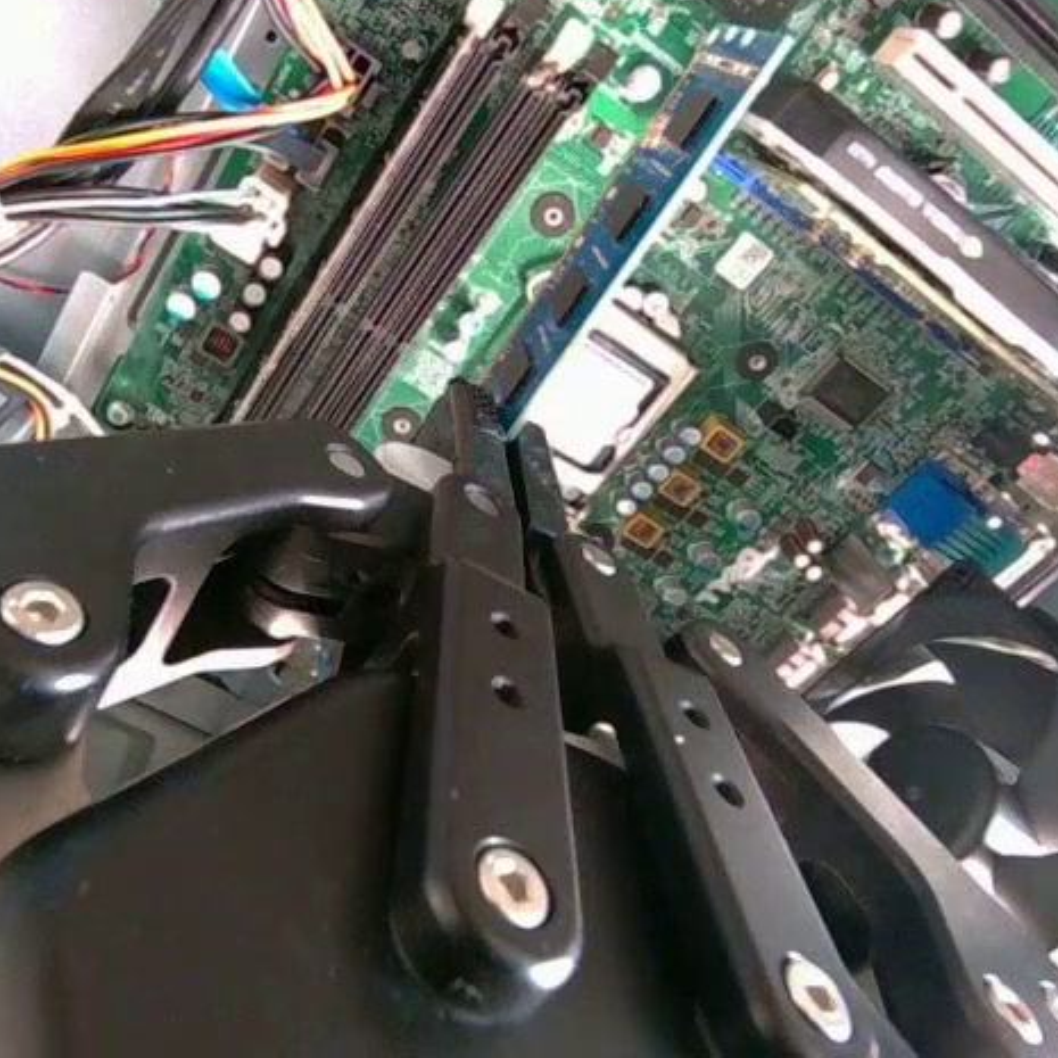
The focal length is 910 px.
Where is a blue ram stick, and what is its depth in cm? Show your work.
Position in the image: (720, 85)
Opposite edges: (501, 401), (759, 29)
Size in pixels = √((759 - 501)² + (401 - 29)²) = 453 px
Physical size ≈ 7.6 cm
Depth = focal length × physical size / size in pixels = 910 × 7.6 / 453 = 15.3 cm
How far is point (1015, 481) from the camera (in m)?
0.257
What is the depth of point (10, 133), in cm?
24.8
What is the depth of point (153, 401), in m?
0.270
